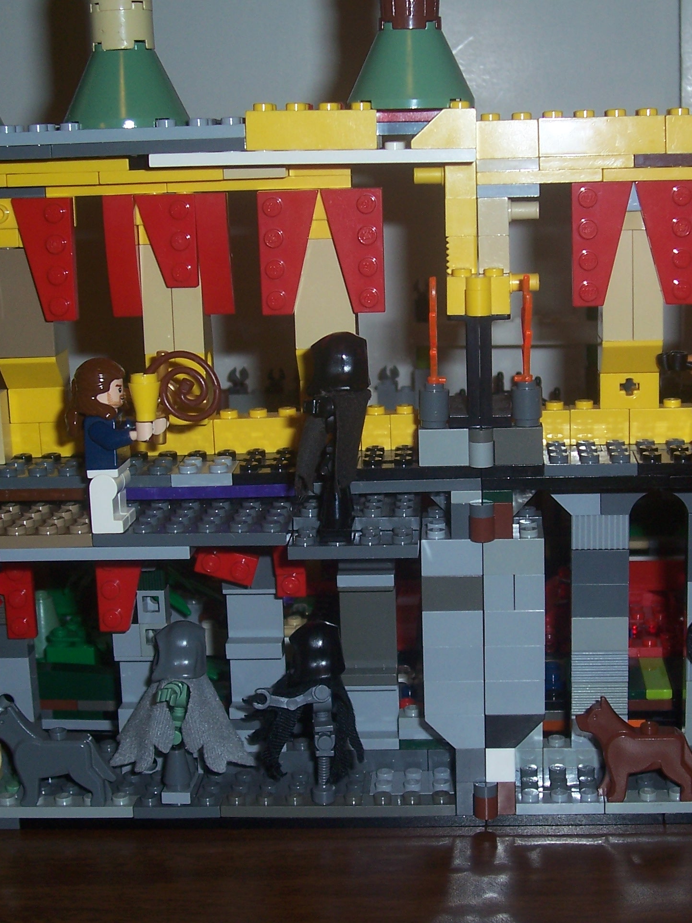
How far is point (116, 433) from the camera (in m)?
0.364
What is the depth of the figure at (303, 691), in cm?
40.6
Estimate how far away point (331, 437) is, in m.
0.356
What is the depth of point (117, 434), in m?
0.364
